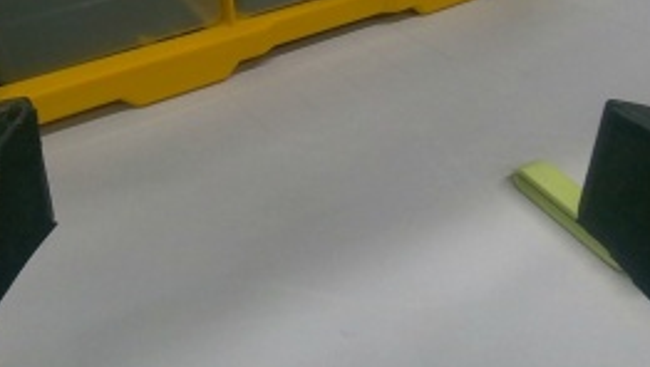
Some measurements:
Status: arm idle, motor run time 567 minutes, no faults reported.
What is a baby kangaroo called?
A joey
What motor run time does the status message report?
The motor run time is 567 minutes.
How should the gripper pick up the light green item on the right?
Gently, across its narrow sides
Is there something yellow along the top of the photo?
Yes, there is.
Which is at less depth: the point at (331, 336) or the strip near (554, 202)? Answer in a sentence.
In the depth comparison of the point at (331, 336) and the strip near (554, 202), the closer one is the point at (331, 336).
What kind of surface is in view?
It is a plain, smooth, whitish surface.
